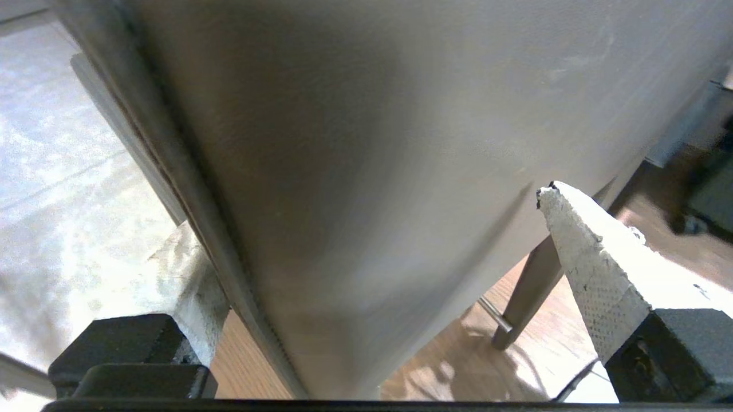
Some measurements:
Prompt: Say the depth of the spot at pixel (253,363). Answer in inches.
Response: ~28.7in

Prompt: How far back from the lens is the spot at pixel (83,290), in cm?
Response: ~81.8cm

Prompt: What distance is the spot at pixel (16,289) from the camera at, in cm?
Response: ~81.5cm

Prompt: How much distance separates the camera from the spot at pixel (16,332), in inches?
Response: ~29.6in

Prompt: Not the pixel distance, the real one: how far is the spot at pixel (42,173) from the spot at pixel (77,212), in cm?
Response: ~23.2cm

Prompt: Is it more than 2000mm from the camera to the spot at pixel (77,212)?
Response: no

